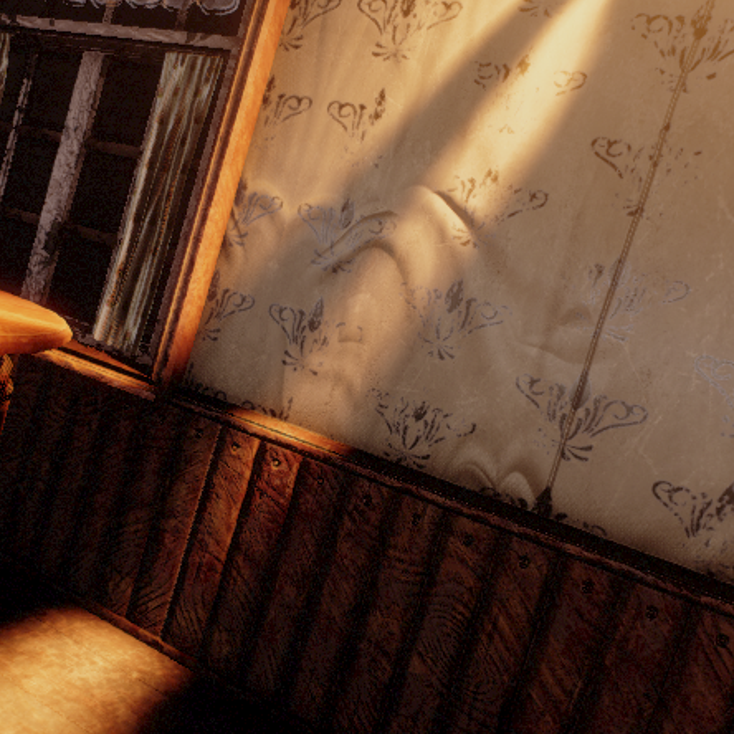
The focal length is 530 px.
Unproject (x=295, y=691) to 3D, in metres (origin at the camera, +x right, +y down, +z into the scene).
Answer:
(-0.22, 0.99, 1.57)

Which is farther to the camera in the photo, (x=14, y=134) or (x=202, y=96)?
(x=14, y=134)

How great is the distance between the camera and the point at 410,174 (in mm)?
1628

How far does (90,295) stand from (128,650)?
2.94 meters

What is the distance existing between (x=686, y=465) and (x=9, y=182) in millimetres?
2623

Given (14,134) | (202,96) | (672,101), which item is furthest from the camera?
(14,134)

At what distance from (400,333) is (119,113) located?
348 centimetres

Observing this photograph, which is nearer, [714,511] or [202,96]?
[714,511]

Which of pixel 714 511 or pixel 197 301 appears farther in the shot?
pixel 197 301

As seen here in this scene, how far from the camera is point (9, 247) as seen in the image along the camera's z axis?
412 cm

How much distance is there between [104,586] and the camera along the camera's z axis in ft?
5.86

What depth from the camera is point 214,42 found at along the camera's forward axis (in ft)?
5.89

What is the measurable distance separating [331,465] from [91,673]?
95cm

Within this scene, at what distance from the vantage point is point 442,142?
5.28 feet

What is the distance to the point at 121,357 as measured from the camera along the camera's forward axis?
5.91 feet

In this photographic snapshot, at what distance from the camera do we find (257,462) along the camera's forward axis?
166 cm

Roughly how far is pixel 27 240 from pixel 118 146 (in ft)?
9.04

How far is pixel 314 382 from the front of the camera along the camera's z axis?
167 centimetres

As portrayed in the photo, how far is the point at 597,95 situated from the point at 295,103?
91 centimetres

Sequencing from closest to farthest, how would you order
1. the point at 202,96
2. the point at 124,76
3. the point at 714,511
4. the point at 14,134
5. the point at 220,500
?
the point at 714,511
the point at 220,500
the point at 202,96
the point at 14,134
the point at 124,76

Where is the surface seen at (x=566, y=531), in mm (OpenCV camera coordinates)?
(524, 440, 1421)

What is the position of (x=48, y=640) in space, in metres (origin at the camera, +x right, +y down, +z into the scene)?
(-1.01, 0.87, 1.60)

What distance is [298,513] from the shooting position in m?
1.61
